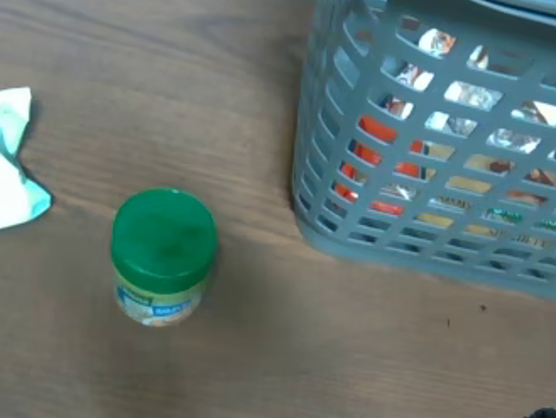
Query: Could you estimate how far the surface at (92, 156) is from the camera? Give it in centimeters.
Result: 45.7 cm.
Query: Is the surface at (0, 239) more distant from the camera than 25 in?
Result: no
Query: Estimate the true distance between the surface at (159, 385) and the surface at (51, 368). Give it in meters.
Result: My estimate is 0.073 m.
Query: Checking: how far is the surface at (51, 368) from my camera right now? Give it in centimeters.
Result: About 35.5 cm.
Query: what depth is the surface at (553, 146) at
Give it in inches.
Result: 11.7 in.
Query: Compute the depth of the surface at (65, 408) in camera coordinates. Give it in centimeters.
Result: 34.3 cm, roughly.
